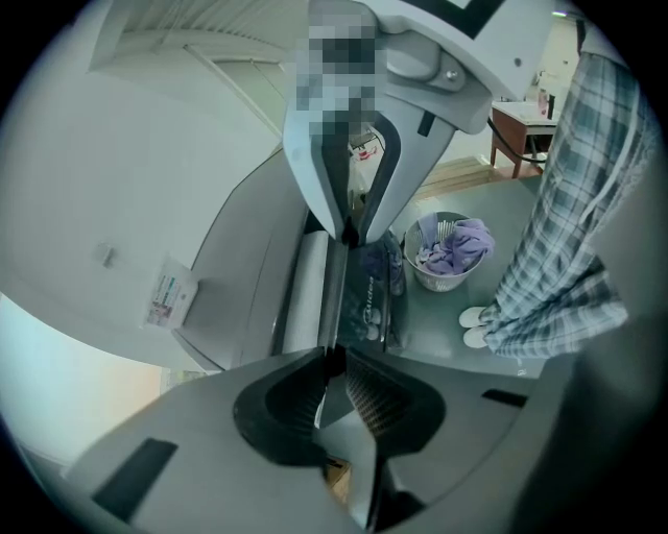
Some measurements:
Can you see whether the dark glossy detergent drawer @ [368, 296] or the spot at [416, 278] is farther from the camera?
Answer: spot at [416, 278]
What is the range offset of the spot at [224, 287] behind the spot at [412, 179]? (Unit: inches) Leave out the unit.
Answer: 5
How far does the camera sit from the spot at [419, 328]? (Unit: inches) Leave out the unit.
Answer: 31
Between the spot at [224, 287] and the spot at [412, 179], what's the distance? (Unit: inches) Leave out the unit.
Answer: 10
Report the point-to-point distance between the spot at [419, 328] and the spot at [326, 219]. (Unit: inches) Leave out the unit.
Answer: 36
